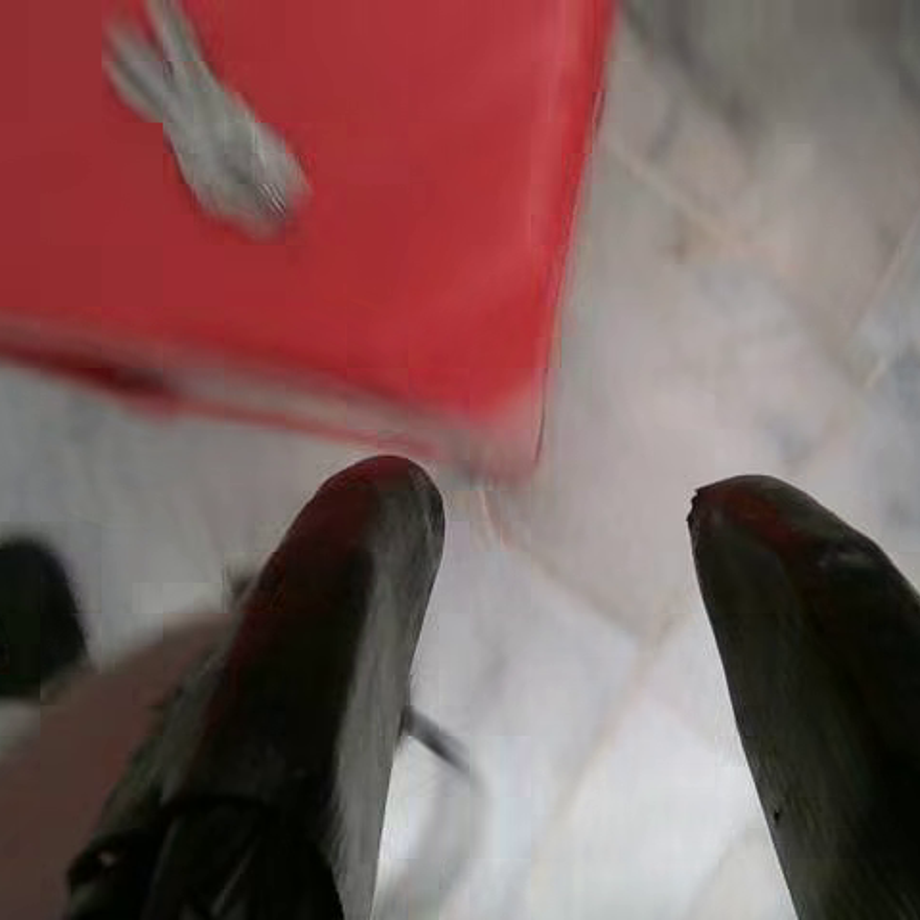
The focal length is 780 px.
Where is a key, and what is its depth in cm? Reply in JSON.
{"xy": [206, 127], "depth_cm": 16.2}
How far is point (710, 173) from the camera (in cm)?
60.3
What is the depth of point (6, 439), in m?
0.61
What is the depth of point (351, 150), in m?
0.17
